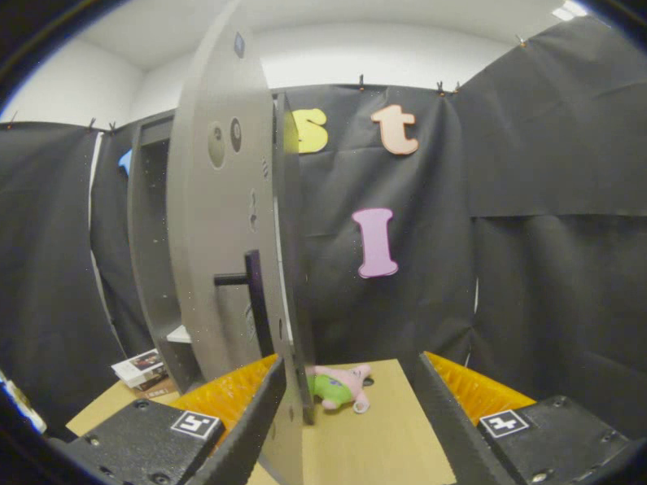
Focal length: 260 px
Q1. Range to pixel <365, 379>? (Unit: cm) Roughly is fine. Spell it out.
A1. seventy-eight centimetres

Q2. how much deeper in the frame is the cabinet @ <150, 237> than the table @ <369, 449>
(Unit: cm) Roughly is fine. Spell it out.
A2. fourteen centimetres

Q3. From the camera's point of view, is pixel <490, 223> or the plush toy @ <338, 387> farther away?
A3. pixel <490, 223>

Q4. What is the distance between pixel <323, 177> and the plush toy @ <338, 387>, measured point to point? (Unit: cm) Roughly is fine. Spell it out.
A4. eighty-seven centimetres

